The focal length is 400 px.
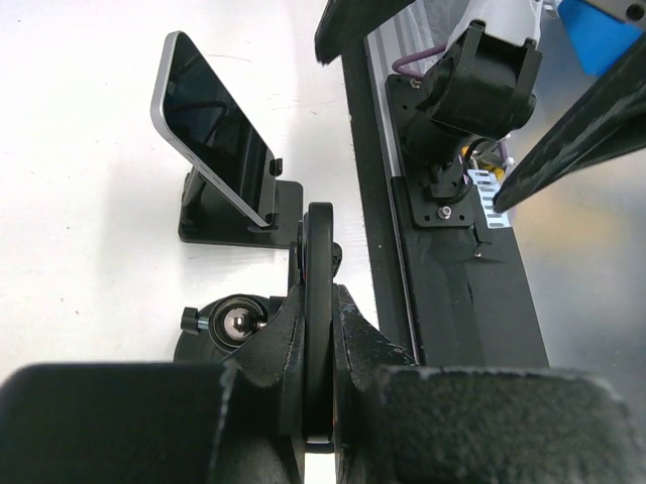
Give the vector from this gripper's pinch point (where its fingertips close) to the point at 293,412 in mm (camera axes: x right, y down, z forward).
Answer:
(-4, 10, -84)

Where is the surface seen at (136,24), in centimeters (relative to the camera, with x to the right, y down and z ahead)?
(-20.8, -24.8, 43.3)

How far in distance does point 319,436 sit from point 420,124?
0.353m

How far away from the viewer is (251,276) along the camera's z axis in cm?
36.3

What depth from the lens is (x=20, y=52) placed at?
0.393 meters

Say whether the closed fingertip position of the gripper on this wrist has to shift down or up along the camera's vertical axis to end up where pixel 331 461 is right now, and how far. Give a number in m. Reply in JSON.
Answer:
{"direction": "down", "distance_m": 0.158}

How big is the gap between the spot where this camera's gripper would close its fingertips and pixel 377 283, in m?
0.244

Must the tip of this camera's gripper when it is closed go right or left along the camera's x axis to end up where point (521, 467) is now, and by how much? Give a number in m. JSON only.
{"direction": "right", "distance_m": 0.016}

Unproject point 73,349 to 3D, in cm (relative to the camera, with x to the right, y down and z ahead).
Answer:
(-20.2, 8.1, 31.4)

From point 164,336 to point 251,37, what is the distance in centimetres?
34.9

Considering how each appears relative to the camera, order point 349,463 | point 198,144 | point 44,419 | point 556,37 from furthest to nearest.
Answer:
point 556,37
point 198,144
point 349,463
point 44,419

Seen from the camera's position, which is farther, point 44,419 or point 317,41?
point 317,41

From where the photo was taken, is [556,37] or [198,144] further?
[556,37]

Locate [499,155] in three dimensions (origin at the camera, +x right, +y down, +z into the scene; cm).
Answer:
(20.6, -11.0, 46.6)

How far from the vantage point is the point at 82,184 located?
361mm

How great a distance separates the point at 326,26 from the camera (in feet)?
0.512

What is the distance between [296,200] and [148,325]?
175 mm

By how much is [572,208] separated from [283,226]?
345 millimetres

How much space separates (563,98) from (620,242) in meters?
0.209

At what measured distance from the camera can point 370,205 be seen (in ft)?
1.370

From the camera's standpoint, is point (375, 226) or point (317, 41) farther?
point (375, 226)

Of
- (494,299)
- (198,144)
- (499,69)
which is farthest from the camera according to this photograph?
(494,299)

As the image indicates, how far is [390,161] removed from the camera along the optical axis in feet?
1.423

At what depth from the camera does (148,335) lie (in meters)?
0.329

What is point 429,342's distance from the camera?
1.225 ft

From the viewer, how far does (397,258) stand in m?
0.403

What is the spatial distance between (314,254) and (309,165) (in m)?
0.309
